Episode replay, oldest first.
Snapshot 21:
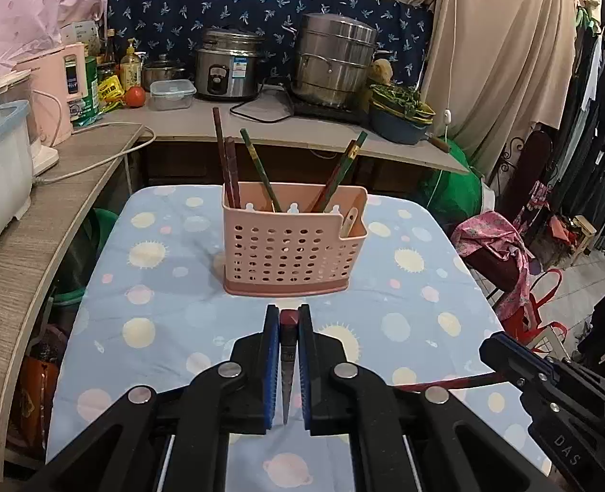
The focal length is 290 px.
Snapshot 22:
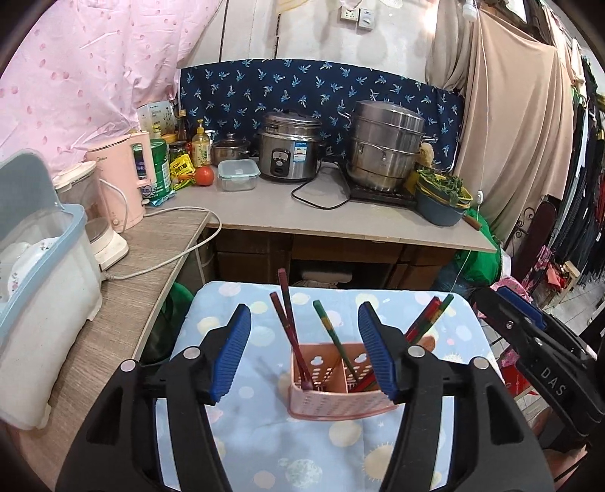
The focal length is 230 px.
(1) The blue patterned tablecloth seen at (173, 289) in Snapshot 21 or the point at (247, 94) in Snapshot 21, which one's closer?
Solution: The blue patterned tablecloth seen at (173, 289) in Snapshot 21
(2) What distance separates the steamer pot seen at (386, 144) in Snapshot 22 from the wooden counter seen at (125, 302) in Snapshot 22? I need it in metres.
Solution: Approx. 0.846 meters
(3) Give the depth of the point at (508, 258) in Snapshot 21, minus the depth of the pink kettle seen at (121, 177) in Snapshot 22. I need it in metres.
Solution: 0.622 meters
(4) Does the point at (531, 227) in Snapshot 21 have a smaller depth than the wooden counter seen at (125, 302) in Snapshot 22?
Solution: No
